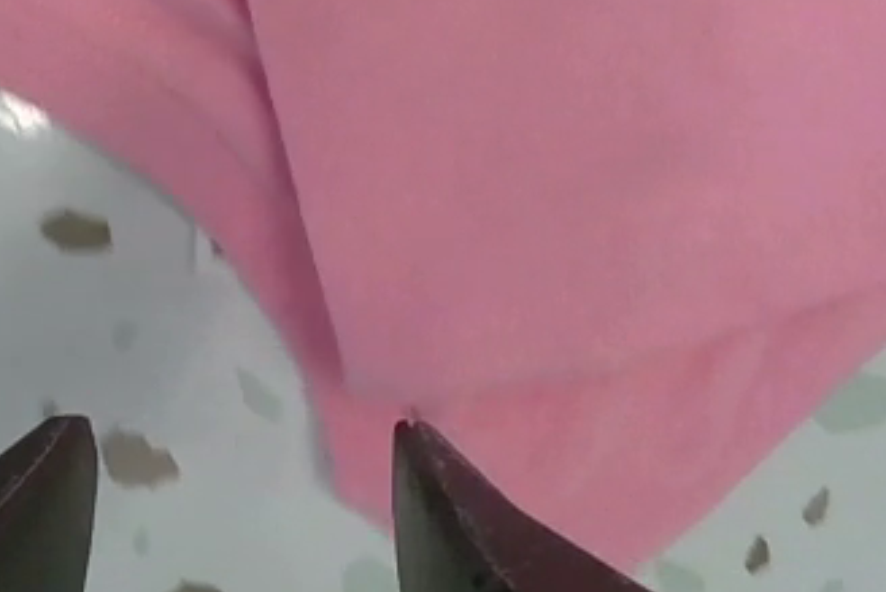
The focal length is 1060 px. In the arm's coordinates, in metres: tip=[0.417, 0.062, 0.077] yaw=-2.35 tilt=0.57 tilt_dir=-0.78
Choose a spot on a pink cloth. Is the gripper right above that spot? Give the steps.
Pink cloth: pixel (601, 1)
Spot straight below the gripper: (252, 302)
Error right in the picture ≈ 0.065 m
Error up in the picture ≈ 0.058 m
Picture right, in the arm's axes = (cos(yaw), sin(yaw)) = (cos(-2.35), sin(-2.35)) = (-0.703, -0.711)
Picture up, in the arm's axes = (-sin(yaw), cos(yaw)) = (0.711, -0.703)
Move = error right × picture right + error up × picture up = 0.065 × (-0.703, -0.711) + 0.058 × (0.711, -0.703) = (-0.004, -0.087) m
Goal = tip + move = (0.417, 0.062) + (-0.004, -0.087) = (0.413, -0.025) m
Length of the move = √((-0.004)² + (-0.087)²) = 0.087 m
Lined up (within 0.02 m)? 0.087 ≥ 0.02, so no
